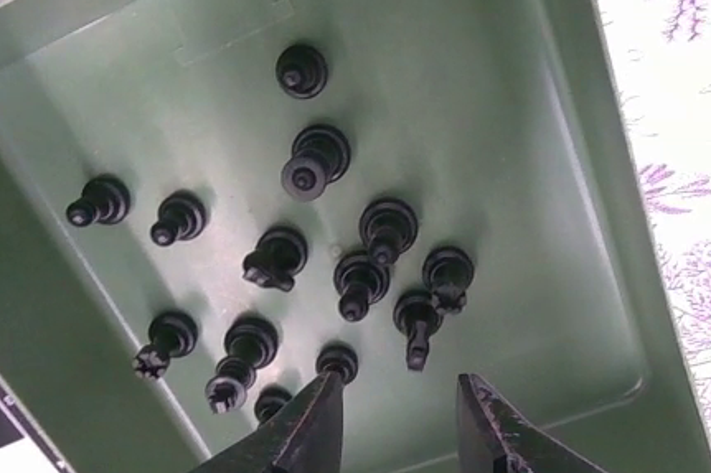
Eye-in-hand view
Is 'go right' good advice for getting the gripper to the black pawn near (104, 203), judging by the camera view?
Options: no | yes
no

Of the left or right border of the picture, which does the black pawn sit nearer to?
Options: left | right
left

